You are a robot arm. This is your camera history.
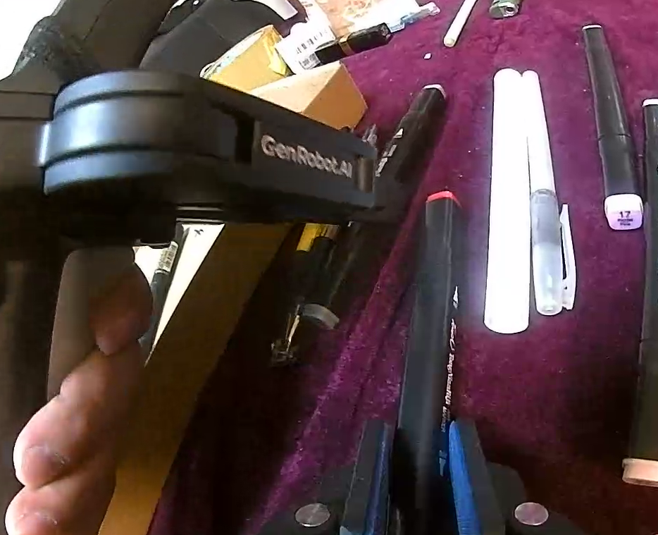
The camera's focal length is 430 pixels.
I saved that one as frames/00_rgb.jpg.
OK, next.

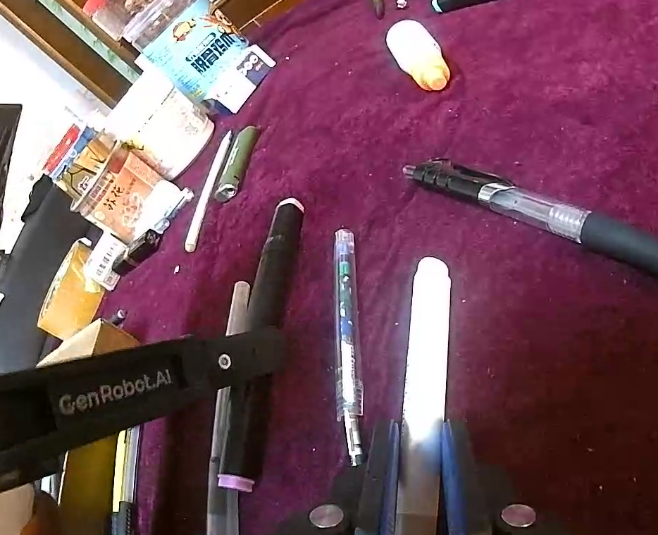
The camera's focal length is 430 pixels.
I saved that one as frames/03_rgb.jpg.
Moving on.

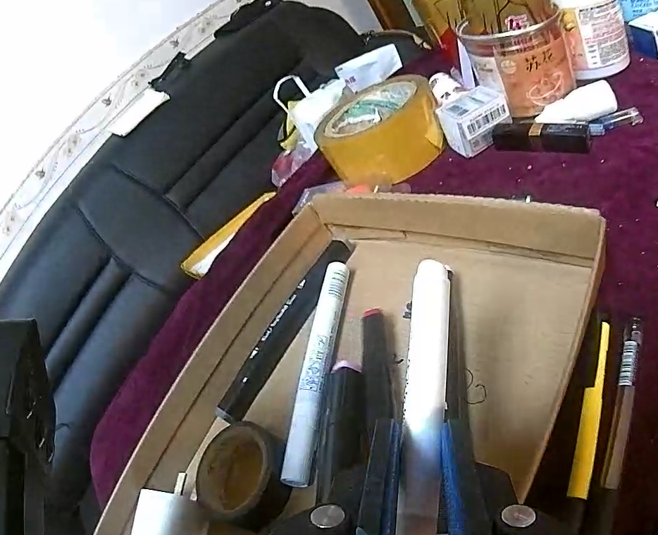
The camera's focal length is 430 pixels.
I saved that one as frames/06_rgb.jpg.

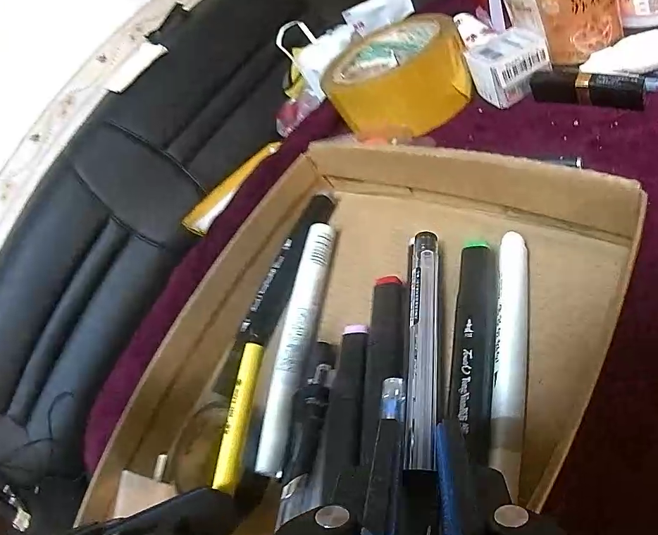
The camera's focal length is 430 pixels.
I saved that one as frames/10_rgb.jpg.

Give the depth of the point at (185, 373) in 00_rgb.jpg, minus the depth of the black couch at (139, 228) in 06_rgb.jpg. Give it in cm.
-89.2 centimetres.
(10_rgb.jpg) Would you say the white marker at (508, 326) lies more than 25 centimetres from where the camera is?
No.
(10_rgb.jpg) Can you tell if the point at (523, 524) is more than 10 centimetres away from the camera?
No.
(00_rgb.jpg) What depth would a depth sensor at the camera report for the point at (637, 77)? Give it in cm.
15.8 centimetres.
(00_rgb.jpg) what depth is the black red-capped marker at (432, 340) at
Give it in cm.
13.0 centimetres.
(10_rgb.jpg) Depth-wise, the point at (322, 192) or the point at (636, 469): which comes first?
The point at (636, 469).
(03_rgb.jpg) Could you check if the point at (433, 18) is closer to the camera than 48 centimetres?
Yes.
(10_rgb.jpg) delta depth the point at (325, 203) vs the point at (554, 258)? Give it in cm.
9.8 centimetres.
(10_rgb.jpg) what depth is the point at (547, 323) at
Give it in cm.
15.9 centimetres.
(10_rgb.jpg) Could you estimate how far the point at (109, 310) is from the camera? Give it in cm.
100.7 centimetres.
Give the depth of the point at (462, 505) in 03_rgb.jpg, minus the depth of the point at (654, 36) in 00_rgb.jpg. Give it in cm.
-9.5 centimetres.
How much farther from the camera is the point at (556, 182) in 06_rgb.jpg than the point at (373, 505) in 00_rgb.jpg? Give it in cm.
17.2 centimetres.
